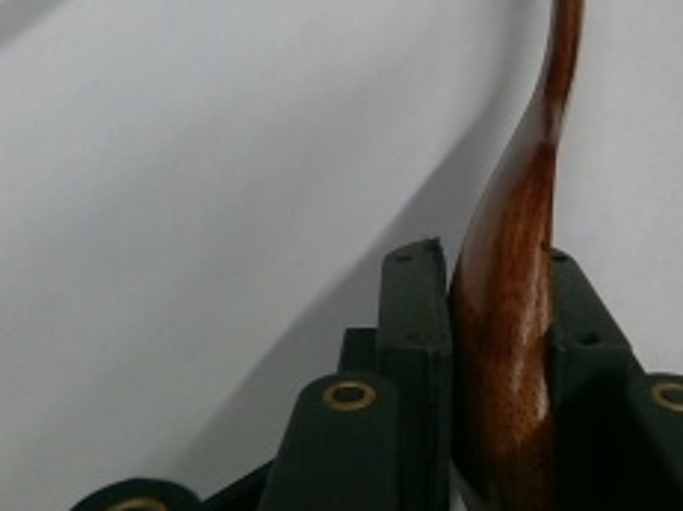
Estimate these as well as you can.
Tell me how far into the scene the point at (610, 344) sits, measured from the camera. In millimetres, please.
74 millimetres
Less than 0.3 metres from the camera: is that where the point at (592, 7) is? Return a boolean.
true
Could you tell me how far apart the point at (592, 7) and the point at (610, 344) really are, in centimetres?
10.0 centimetres
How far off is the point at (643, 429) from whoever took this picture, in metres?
0.063 metres
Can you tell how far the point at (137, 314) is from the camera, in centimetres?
11.7 centimetres
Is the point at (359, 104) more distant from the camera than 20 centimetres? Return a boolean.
false
